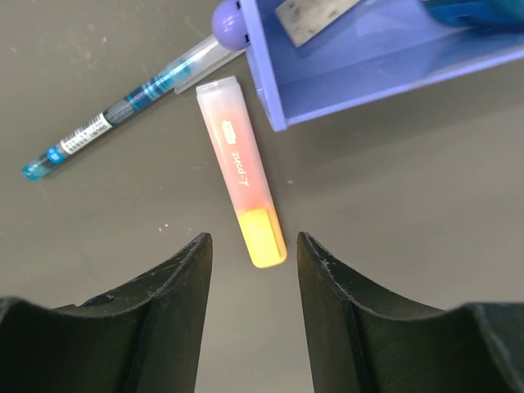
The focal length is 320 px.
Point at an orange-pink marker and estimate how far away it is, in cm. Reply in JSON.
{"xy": [221, 98], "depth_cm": 16.6}
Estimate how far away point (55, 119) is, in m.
0.175
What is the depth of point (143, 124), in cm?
17.9
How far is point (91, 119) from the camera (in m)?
0.176
